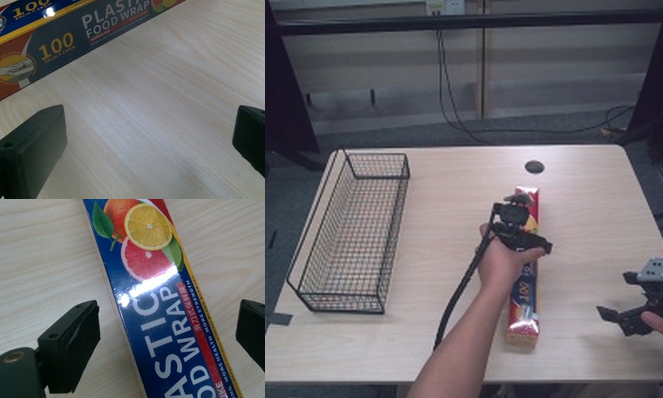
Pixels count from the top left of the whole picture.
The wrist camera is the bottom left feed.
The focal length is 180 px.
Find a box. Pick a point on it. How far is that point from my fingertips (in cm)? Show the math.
Where the fingertips would meet: at (166, 310), depth ≈ 11.4 cm
Box: at (161, 302), depth ≈ 9.8 cm
Ahead = object depth − fingertip depth = 9.8 − 11.4 = -1.6 cm
Right of the fingertips ≈ -0.4 cm
Down from the fingertips ≈ -0.5 cm
Distance = √(ahead² + right² + down²) = √((-1.6)² + (-0.4)² + (-0.5)²) = 1.7 cm
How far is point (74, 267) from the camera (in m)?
0.15
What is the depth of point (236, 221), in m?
0.19
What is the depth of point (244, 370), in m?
0.16
